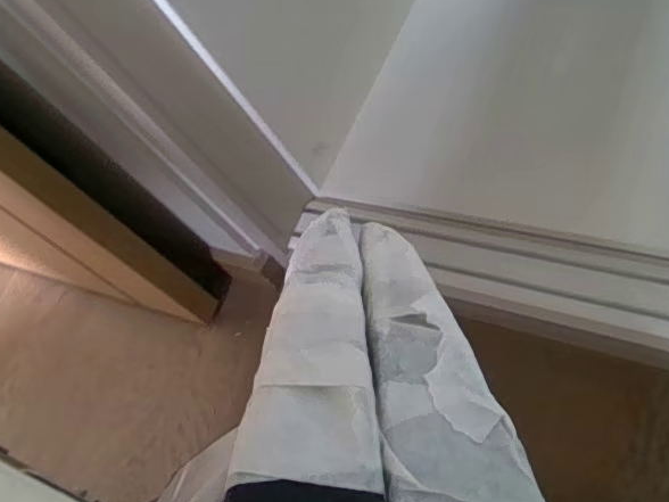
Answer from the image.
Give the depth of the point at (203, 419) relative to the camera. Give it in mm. Roughly 1079 mm from the viewpoint.
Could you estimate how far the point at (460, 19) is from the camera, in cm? Its depth is about 112.0 cm.
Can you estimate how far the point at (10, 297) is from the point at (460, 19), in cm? Around 97.0 cm, point to point.
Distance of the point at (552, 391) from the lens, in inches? Approximately 35.0 in.
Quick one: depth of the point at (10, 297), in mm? It's 1396 mm away.
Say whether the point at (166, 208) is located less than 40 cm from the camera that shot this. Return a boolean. False
